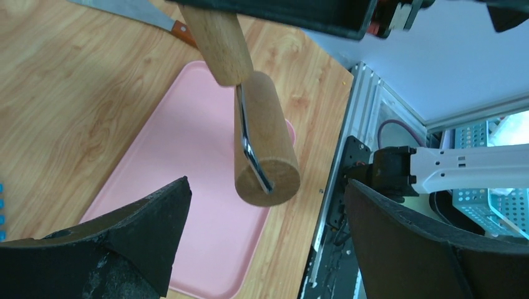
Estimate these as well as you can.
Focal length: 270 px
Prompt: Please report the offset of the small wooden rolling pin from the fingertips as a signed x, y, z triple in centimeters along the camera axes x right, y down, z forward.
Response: -2.2, -7.1, -3.5

